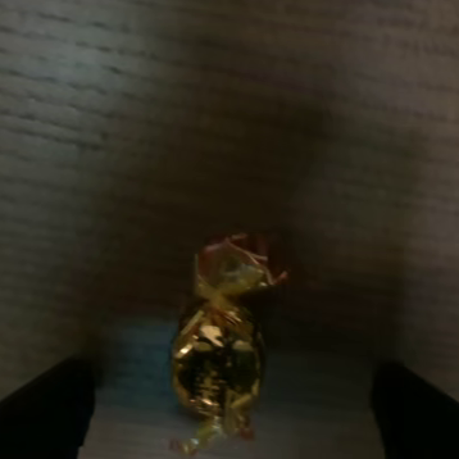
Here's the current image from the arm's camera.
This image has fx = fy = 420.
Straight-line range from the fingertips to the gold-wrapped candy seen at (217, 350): 0.014 m.
